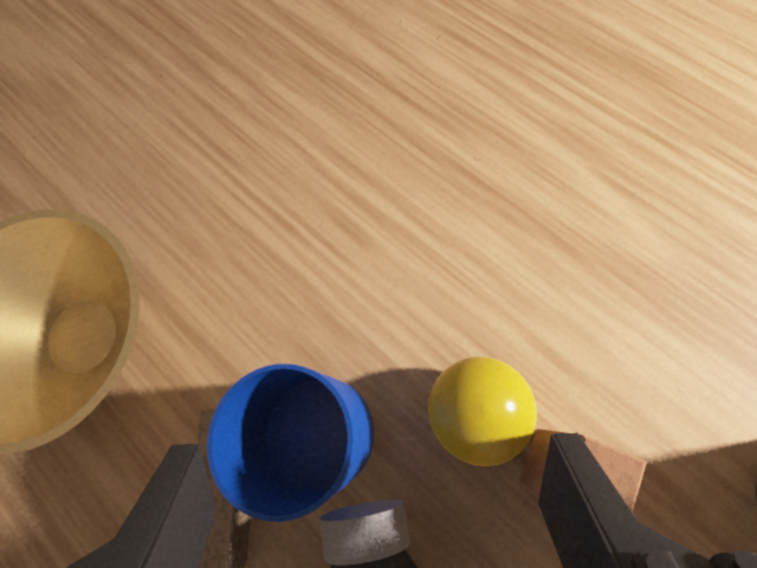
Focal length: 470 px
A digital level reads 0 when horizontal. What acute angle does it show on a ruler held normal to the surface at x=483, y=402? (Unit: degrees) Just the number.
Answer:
82
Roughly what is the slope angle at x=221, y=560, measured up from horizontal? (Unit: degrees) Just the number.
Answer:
2
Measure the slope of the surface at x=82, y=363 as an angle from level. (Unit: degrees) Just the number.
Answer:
0
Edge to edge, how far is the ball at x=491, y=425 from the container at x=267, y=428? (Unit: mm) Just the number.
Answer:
24
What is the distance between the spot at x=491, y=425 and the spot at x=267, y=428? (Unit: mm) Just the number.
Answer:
95
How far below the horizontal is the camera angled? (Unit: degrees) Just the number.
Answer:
73
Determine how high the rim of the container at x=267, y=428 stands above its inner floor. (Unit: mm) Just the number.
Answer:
48
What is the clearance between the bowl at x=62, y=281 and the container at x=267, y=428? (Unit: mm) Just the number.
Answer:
51
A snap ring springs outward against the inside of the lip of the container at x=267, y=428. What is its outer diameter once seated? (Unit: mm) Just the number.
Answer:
45
